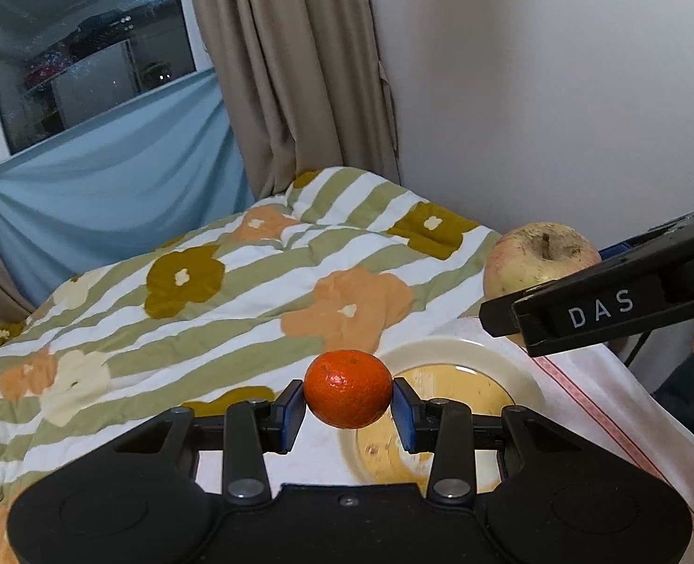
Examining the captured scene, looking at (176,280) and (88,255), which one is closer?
(176,280)

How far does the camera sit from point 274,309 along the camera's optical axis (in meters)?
0.761

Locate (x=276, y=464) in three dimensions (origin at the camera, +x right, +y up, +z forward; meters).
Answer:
(-0.068, -0.174, 0.297)

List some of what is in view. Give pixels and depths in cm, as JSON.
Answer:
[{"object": "cream dish", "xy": [510, 372], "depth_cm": 31.5}, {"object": "plate", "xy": [454, 353], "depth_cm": 35.3}, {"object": "mandarin", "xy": [347, 389], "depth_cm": 12.8}]

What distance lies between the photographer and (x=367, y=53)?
3.750 feet

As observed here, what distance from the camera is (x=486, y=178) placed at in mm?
1041

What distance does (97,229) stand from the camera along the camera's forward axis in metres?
1.140

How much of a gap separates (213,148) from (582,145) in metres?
1.272

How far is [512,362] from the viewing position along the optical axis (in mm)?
314

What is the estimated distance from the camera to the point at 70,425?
556 mm

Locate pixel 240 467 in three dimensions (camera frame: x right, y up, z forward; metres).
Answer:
(-0.024, -0.040, 0.067)

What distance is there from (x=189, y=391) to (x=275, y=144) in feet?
2.730

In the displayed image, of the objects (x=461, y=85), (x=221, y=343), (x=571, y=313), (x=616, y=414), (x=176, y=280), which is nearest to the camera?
(x=571, y=313)

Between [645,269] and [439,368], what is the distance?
0.308 metres

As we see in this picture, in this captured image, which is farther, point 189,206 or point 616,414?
point 189,206

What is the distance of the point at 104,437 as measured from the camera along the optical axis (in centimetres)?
54.2

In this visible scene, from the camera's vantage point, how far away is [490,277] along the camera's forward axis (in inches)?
6.51

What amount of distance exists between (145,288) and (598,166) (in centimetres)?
123.0
